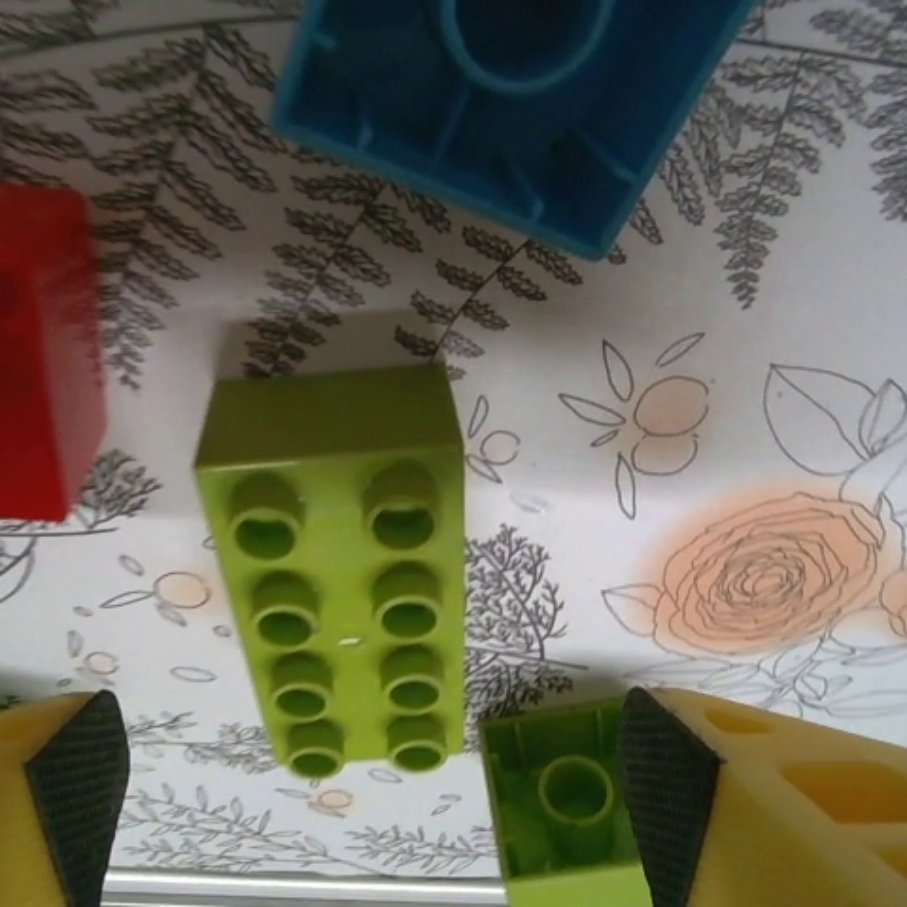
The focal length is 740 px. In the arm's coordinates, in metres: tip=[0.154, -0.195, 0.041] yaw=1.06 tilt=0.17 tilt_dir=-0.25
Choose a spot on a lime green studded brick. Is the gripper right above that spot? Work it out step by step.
Lime green studded brick: pixel (331, 473)
Where the gripper would land: (365, 651)
Gap right in the image ~ -0.003 m
Gap up in the image ~ 0.032 m
Image right, in the arm's axes = (cos(yaw), sin(yaw)) = (cos(1.06), sin(1.06)) = (0.489, 0.872)
Image up, in the arm's axes = (-sin(yaw), cos(yaw)) = (-0.872, 0.489)
Move = gap right * image right + gap up * image up = -0.003 * (0.489, 0.872) + 0.032 * (-0.872, 0.489) = (-0.029, 0.013) m
Goal = tip + move = (0.154, -0.195) + (-0.029, 0.013) = (0.125, -0.182) m
Length of the move = sqrt((-0.029)**2 + 0.013**2) = 0.032 m
Lined up (within 0.02 m)? 0.032 >= 0.02, so no
